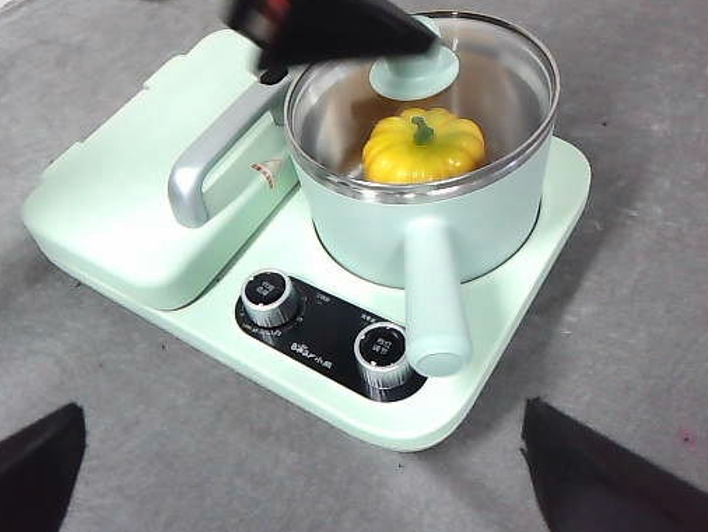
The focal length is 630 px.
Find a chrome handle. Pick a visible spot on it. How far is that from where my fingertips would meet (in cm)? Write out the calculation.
Where the fingertips would meet: pixel (308, 422), depth ≈ 12.3 cm
Chrome handle: pixel (197, 160), depth ≈ 40.6 cm
Ahead = object depth − fingertip depth = 40.6 − 12.3 = 28.3 cm
Right of the fingertips ≈ -6.9 cm
Down from the fingertips ≈ -10.1 cm
Straight-line distance = √(ahead² + right² + down²) = √(28.3² + (-6.9)² + (-10.1)²) = 30.8 cm
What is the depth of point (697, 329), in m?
0.400
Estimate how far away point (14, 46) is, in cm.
80.0
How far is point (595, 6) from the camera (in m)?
0.616
